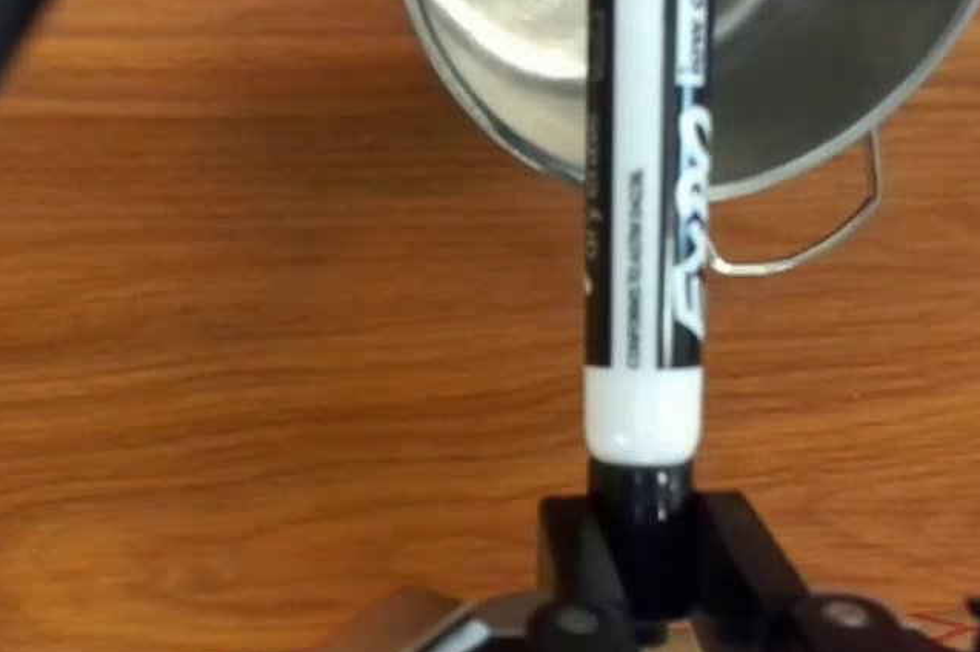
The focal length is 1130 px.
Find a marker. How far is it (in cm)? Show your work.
Position in the image: (651, 2)
Endpoints: (586, 226), (706, 228)
Size in the image = sqrt((706 - 586)^2 + (228 - 226)^2) = 120 px
Physical size: about 1.6 cm
Depth = focal length * physical size / size in the image = 1130 * 1.6 / 120 = 15.1 cm
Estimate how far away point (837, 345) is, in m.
0.28
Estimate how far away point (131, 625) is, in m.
0.30
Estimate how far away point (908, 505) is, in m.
0.31
